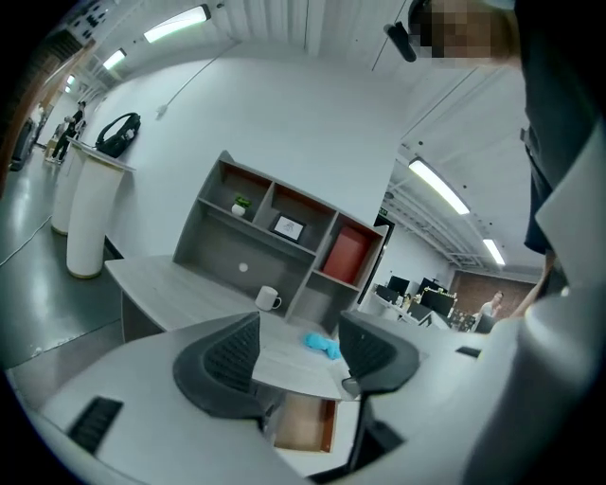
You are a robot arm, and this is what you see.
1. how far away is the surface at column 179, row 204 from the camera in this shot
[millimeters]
Its depth is about 703 millimeters.
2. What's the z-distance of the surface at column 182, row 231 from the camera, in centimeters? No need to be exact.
That's 56 centimeters.
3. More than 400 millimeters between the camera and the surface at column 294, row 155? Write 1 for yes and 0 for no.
1
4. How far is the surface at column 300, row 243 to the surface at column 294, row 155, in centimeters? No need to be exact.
Somewhere around 50 centimeters.
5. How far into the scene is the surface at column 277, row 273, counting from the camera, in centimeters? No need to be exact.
Estimated at 73 centimeters.
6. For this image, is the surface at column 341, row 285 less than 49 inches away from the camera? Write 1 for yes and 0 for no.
1
